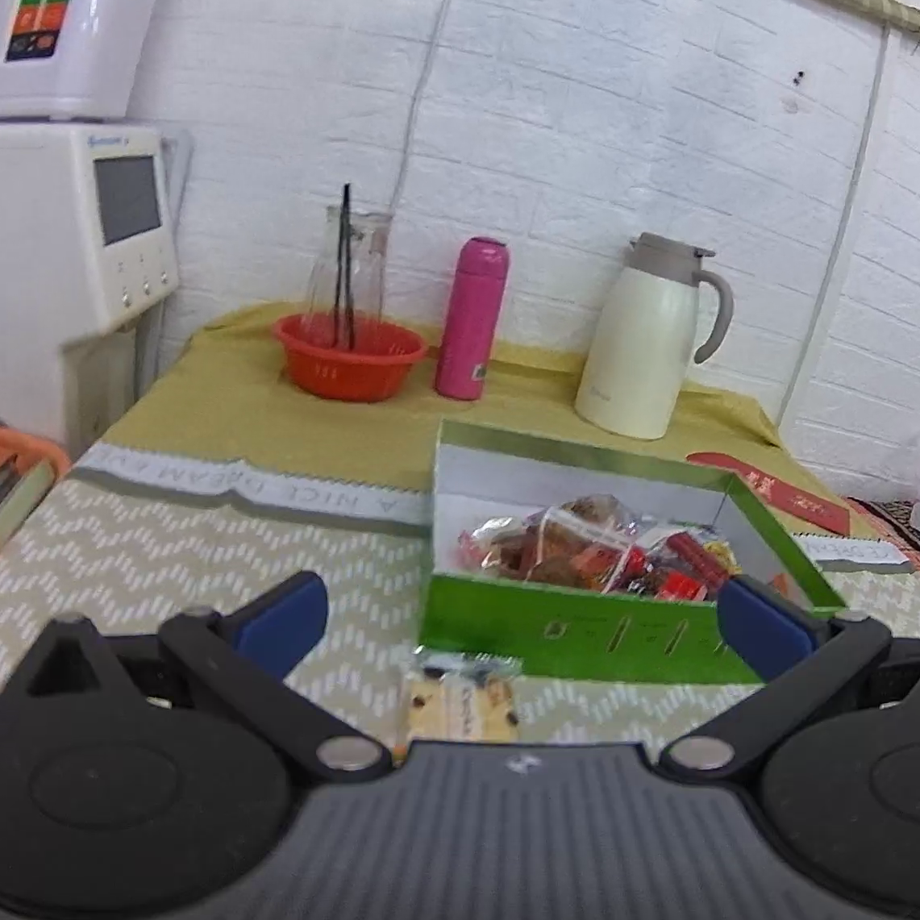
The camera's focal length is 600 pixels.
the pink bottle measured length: 7.9 in
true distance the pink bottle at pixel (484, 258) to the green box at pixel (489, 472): 11.7 in
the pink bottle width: 2.3 in
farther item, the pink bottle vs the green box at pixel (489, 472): The pink bottle
